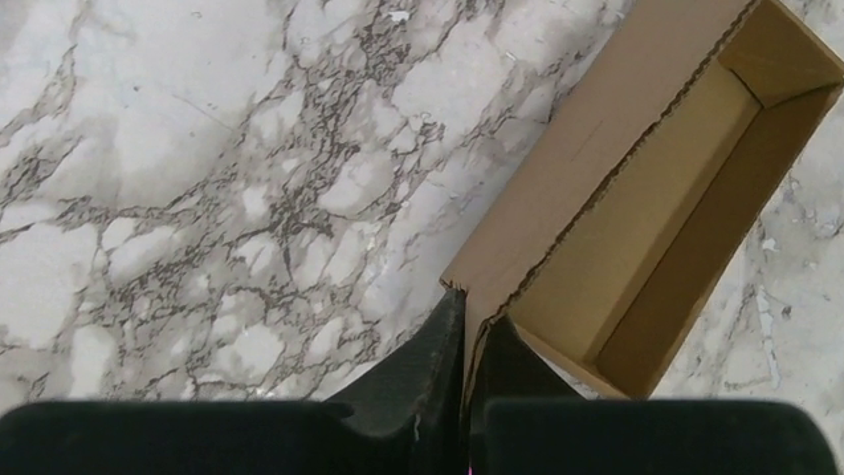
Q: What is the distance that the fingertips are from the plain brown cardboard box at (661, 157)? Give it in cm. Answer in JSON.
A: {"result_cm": 17.5}
